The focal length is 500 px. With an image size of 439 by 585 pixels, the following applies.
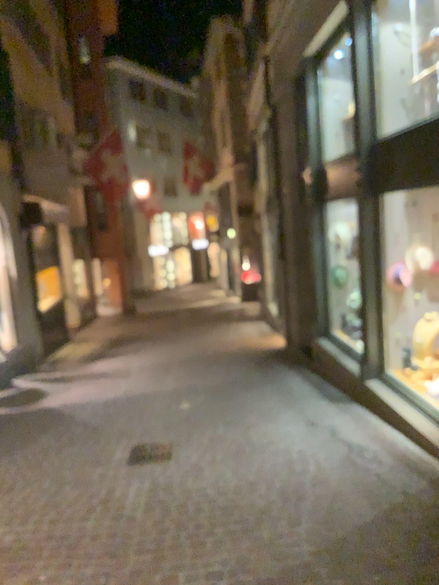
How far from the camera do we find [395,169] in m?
4.18

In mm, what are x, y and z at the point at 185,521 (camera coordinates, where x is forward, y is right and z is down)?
(3070, -204, 1439)

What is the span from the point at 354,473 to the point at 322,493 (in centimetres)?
38

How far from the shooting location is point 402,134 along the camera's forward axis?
4.06 m

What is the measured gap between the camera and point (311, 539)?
2746mm

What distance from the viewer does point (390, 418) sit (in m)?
4.45

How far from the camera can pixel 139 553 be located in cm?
279

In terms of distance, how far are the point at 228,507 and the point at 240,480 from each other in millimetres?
384

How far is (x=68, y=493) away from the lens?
11.8 ft

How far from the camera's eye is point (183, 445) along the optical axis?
4.34m

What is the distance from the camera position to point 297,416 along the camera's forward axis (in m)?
4.86

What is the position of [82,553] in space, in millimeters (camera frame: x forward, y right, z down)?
(2840, -771, 1512)

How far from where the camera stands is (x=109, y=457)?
13.8ft

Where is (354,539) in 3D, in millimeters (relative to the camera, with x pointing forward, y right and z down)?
(2703, 732, 1365)
